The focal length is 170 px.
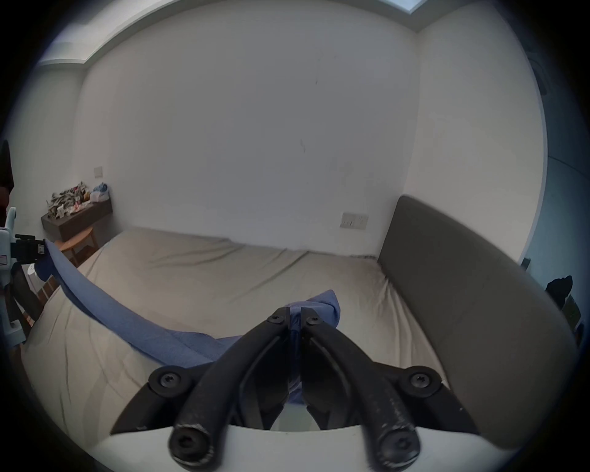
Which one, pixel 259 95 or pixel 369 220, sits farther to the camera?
pixel 369 220

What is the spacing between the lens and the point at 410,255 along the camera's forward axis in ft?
2.637

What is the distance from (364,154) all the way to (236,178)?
75.9 cm

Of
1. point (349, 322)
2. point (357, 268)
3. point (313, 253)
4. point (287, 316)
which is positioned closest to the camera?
point (287, 316)

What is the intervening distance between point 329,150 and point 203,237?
985 mm

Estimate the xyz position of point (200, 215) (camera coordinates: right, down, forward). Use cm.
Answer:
(-63.0, -13.6, 105.1)

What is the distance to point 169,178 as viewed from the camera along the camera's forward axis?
3.032ft

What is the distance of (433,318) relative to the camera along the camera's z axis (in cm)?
54.9

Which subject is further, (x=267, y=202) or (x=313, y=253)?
(x=313, y=253)

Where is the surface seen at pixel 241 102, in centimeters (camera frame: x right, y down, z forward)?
(-29.5, -74.5, 75.5)

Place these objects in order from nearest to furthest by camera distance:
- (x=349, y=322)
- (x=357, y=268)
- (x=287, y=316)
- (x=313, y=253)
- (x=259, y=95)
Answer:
(x=287, y=316), (x=349, y=322), (x=259, y=95), (x=357, y=268), (x=313, y=253)

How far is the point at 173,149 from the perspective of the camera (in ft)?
2.765

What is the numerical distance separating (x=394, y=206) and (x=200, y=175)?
1.251 m

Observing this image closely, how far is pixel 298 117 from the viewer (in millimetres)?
808

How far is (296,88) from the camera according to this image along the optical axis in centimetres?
73.0

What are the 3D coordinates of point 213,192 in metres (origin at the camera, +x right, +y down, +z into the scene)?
(-0.503, -0.272, 0.983)

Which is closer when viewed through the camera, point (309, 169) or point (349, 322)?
point (349, 322)

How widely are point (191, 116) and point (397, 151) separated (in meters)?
1.268

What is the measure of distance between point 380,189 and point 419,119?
555mm

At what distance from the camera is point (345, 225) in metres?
1.091

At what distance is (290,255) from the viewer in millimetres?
1077

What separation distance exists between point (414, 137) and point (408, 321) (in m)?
1.071

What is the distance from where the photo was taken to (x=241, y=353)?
6.0 cm
